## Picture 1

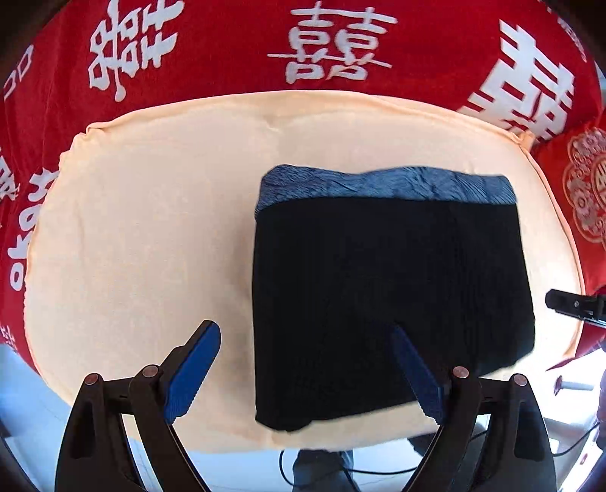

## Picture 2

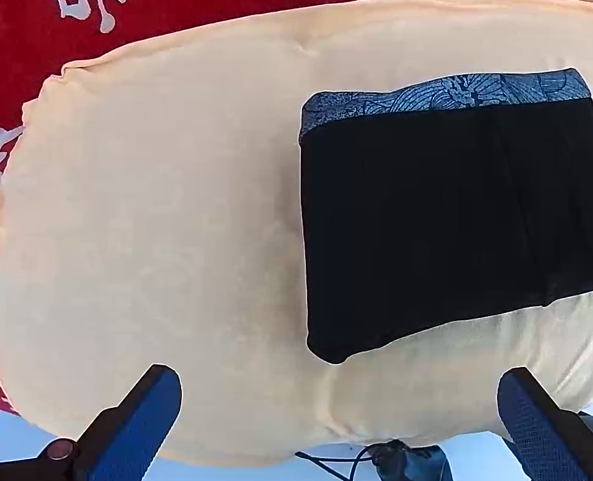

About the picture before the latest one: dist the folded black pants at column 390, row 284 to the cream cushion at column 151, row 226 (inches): 10.7
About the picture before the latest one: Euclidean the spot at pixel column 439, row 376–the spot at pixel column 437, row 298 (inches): 4.1
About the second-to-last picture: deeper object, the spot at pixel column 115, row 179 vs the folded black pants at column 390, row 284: spot at pixel column 115, row 179
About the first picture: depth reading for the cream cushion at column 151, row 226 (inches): 9.6
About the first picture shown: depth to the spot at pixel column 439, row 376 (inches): 2.5
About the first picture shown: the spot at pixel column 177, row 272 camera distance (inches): 9.2
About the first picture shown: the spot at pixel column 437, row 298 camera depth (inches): 6.0
